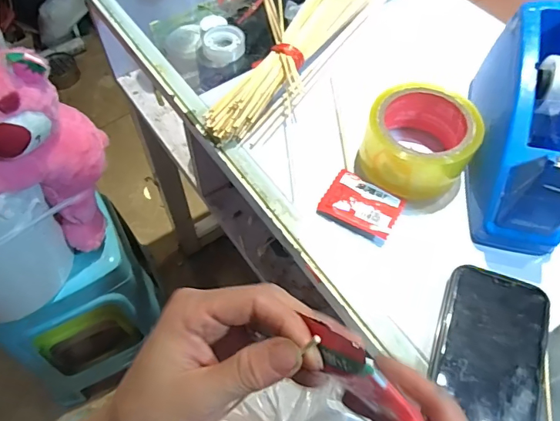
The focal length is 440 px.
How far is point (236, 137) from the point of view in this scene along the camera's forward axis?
0.47 m

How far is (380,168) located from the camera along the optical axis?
44.2cm

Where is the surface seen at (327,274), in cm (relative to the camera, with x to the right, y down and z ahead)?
(4.1, 5.7, 39.6)

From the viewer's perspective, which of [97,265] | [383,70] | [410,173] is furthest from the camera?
[97,265]

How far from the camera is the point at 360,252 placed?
409 mm

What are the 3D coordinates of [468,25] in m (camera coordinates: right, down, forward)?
(0.230, -0.227, 0.580)

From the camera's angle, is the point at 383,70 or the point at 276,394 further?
the point at 383,70

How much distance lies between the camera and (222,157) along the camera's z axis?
465mm

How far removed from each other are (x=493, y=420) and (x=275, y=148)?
0.31 m

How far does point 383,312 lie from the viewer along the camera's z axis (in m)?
0.38

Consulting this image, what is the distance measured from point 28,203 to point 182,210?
0.55m

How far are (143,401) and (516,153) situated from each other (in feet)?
1.16

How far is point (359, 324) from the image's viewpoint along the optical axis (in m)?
0.37

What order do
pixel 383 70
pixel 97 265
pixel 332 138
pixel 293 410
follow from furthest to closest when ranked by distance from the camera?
pixel 97 265, pixel 383 70, pixel 332 138, pixel 293 410

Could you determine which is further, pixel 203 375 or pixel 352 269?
pixel 352 269

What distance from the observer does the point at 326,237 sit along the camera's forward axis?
0.42m

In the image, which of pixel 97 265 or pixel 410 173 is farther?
pixel 97 265

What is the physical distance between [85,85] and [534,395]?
1.74m

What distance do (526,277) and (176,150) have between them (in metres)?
0.49

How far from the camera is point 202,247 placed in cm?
120.8

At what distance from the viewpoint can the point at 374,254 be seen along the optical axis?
16.12 inches

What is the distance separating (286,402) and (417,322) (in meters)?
0.14

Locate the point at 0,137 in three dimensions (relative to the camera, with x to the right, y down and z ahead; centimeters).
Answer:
(-32.2, -8.3, 49.0)
